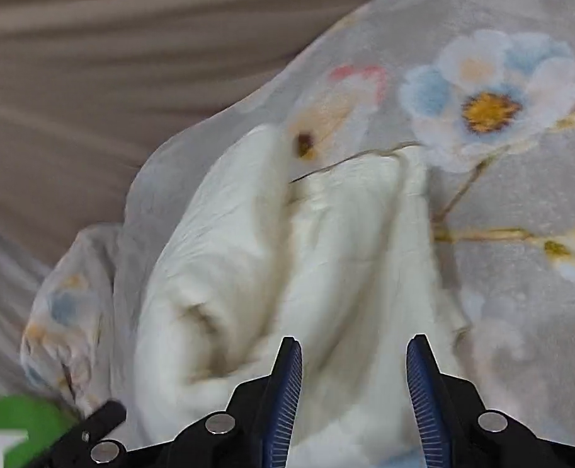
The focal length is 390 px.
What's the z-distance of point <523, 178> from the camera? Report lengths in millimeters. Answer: Approximately 244 millimeters.
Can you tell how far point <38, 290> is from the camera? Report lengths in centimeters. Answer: 80.9 centimeters, roughly.
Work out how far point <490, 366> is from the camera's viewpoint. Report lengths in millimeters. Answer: Maybe 202 millimeters.
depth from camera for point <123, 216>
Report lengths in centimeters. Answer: Around 86.2 centimeters.
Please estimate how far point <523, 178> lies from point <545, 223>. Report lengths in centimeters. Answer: The distance is about 4.4 centimeters.
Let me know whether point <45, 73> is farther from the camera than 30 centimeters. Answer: yes
